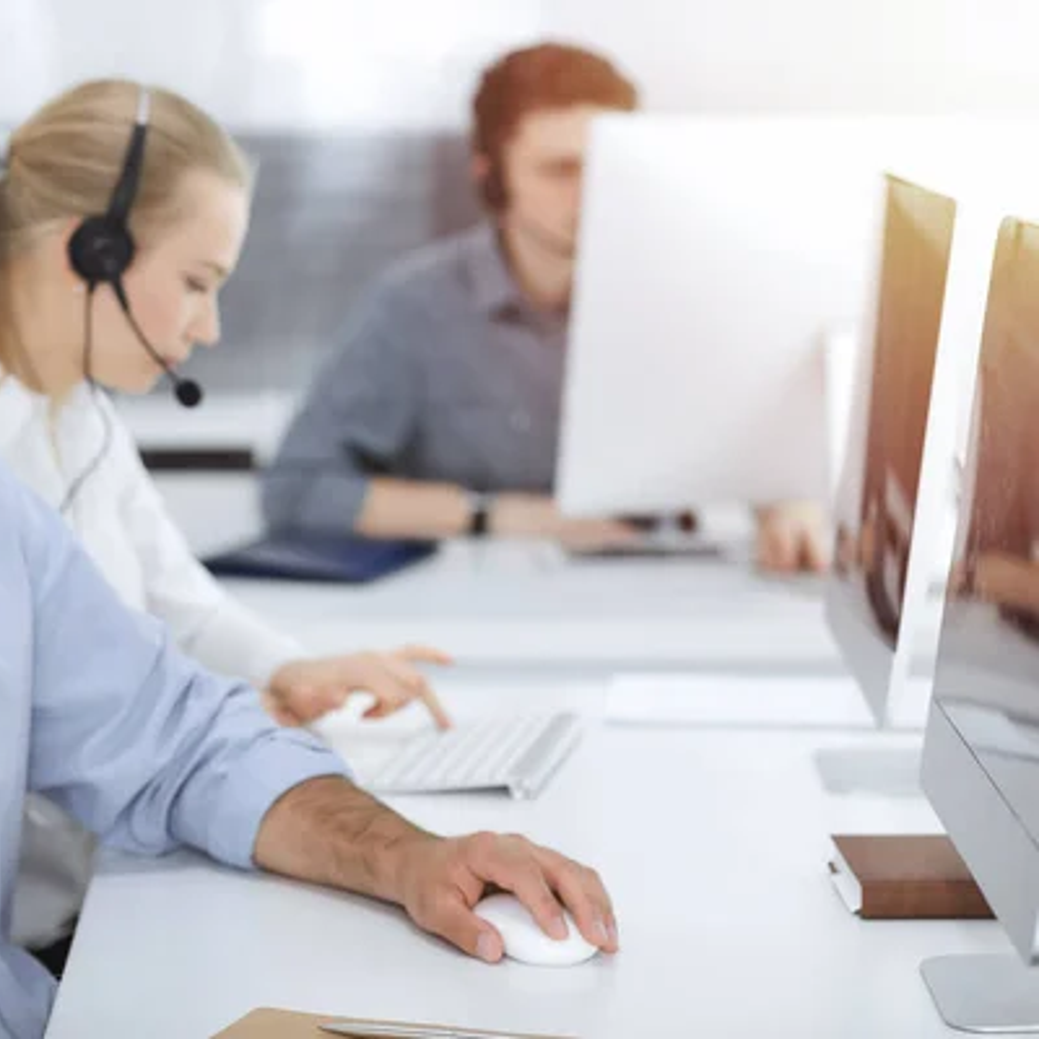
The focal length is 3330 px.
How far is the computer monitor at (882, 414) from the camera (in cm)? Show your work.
Edges: (923, 186), (858, 686)
True size ≈ 33.0 cm
Size in pixels = √((923 − 858)² + (686 − 186)²) = 504 px
Distance from the camera = focal length × true size / size in pixels = 3330 × 33.0 / 504 = 218.0 cm
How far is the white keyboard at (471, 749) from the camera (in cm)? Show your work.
Edges: (360, 774), (571, 751)
True size ≈ 14.8 cm
Size in pixels = √((571 − 360)² + (774 − 751)²) = 212 px
Distance from the camera = focal length × true size / size in pixels = 3330 × 14.8 / 212 = 232.5 cm
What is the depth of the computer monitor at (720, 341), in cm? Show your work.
Edges: (720, 118), (720, 503)
True size ≈ 31.2 cm
Size in pixels = 503 − 118 = 385 px
Distance from the camera = focal length × true size / size in pixels = 3330 × 31.2 / 385 = 269.9 cm
